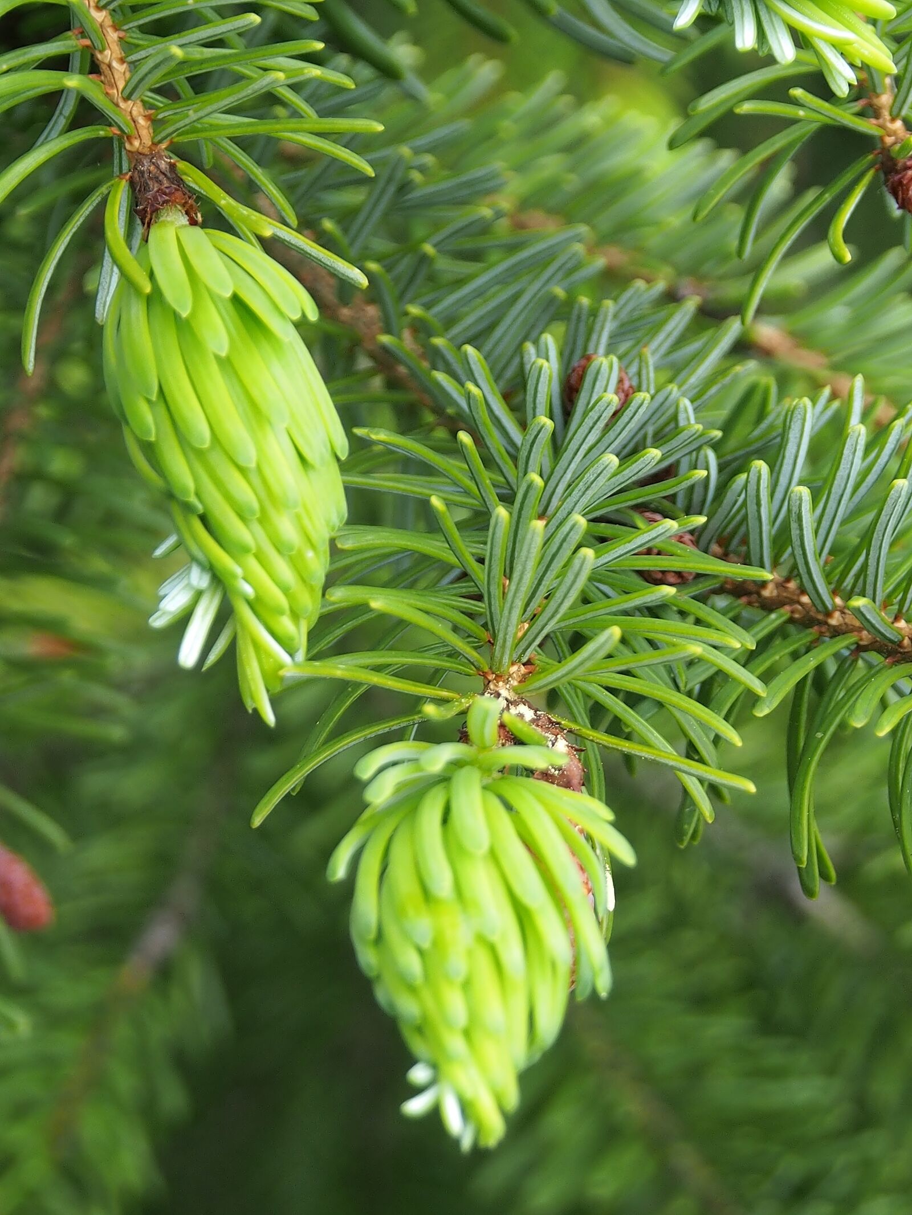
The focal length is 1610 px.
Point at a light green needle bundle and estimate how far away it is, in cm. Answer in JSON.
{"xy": [229, 440], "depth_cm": 10.6}
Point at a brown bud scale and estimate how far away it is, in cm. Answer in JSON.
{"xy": [159, 187], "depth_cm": 11.6}
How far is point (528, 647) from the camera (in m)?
0.120
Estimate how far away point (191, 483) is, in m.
0.106
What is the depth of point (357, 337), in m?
0.154
